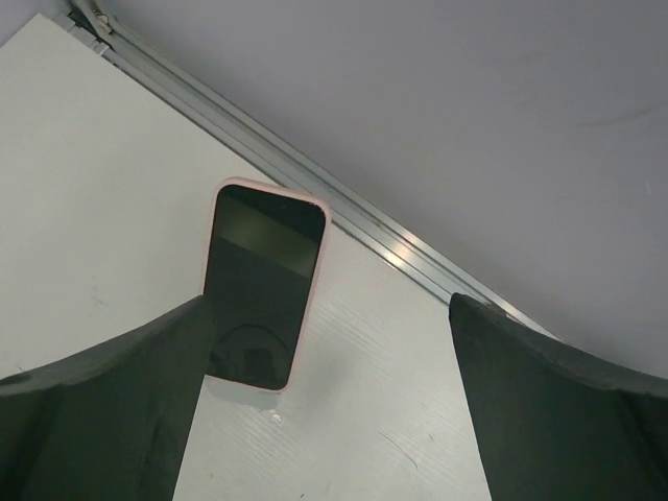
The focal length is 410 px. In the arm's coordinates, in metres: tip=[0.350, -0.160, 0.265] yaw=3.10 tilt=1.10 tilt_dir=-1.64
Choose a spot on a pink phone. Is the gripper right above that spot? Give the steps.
Pink phone: at (260, 286)
Going straight down, the gripper lands at: (319, 330)
Offset right in the picture ≈ -0.042 m
Offset up in the picture ≈ 0.023 m
Picture right, in the arm's axes = (cos(yaw), sin(yaw)) = (cos(3.10), sin(3.10)) = (-0.999, 0.042)
Picture up, in the arm's axes = (-sin(yaw), cos(yaw)) = (-0.042, -0.999)
Move = offset right × picture right + offset up × picture up = -0.042 × (-0.999, 0.042) + 0.023 × (-0.042, -0.999) = (0.041, -0.025) m
Target = tip + move = (0.350, -0.160) + (0.041, -0.025) = (0.391, -0.185) m
Length of the move = √(0.041² + (-0.025)²) = 0.048 m
Lined up (within 0.02 m)? 0.048 ≥ 0.02, so no
